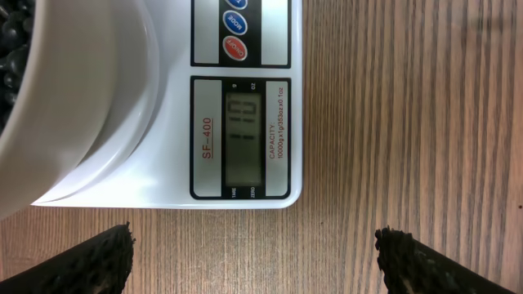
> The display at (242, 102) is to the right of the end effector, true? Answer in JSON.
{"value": false}
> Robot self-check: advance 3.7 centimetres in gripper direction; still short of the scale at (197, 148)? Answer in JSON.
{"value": true}
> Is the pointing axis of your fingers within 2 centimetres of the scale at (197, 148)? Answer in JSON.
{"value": false}
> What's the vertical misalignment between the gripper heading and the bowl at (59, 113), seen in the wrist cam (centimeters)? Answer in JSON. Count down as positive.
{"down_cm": -4.7}
